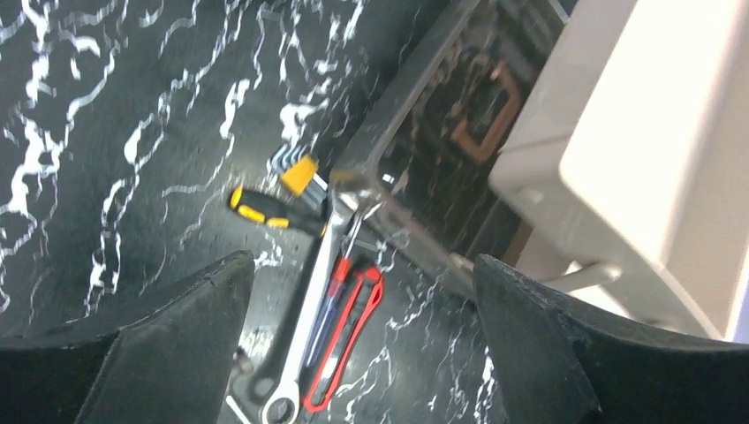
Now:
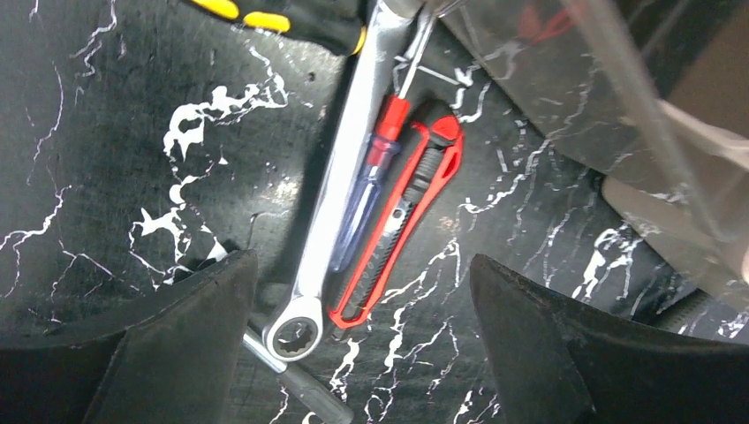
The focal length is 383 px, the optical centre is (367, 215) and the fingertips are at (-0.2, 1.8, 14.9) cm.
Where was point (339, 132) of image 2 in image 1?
[311, 278]
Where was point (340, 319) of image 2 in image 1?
[310, 404]
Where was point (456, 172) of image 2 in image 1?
[381, 300]
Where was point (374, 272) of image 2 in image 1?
[332, 368]
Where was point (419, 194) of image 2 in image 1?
[359, 314]
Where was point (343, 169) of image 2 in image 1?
[313, 297]
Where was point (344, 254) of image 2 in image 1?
[312, 355]
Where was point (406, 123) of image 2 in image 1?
[349, 272]
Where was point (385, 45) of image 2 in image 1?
[336, 232]
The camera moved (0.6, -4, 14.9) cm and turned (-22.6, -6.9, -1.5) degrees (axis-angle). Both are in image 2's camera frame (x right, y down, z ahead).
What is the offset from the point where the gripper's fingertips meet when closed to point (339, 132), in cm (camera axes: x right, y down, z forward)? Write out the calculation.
Match in image 1: (311, 278)
Lens distortion: small
With the camera's turn undone = (311, 278) rotated by (22.6, 6.9, 1.5) degrees = (358, 124)
Disparity in x = 358 − 339 = 19 px
Pixels from centre = 358 − 367 = -9 px
Depth = (focal length × move right − pixels from centre × move ahead) / disparity = (383 × 0.6 − (-9) × 14.9) / 19 = (229.8 − (-134.1)) / 19 = 363.9 / 19 = 19.2 cm
Right of the camera = (x − centre x) × depth / focal length = (339 − 367) × 19.2 / 383 = -1.4 cm
Down from the camera = (y − centre y) × depth / focal length = (132 − 215) × 19.2 / 383 = -4.2 cm
From the fingertips = (right, down, depth) − fingertips = (-1.4, -4.2, 19.2) − (-0.2, 1.8, 14.9) = (-1.2, -6.0, 4.3) cm
If I closed now, would that point be between the fingertips? no
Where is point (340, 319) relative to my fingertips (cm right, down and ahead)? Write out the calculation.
Match in image 1: (310, 404)
Lens distortion: small
With the camera's turn undone = (310, 404) rotated by (22.6, 6.9, 1.5) degrees = (358, 238)
Disparity in y = 238 − 319 = -81 px
Pixels from centre = 238 − 215 = 23 px
Depth = (focal length × move down − pixels from centre × move ahead) / disparity = (383 × (-4) − 23 × 14.9) / (-81) = (-1532 − 342.7) / (-81) = -1874.7 / (-81) = 23.1 cm
Right of the camera = (x − centre x) × depth / focal length = (340 − 367) × 23.1 / 383 = -1.6 cm
Down from the camera = (y − centre y) × depth / focal length = (319 − 215) × 23.1 / 383 = 6.3 cm
From the fingertips = (right, down, depth) − fingertips = (-1.6, 6.3, 23.1) − (-0.2, 1.8, 14.9) = (-1.4, 4.5, 8.2) cm
If I closed now, would that point be between the fingertips? no
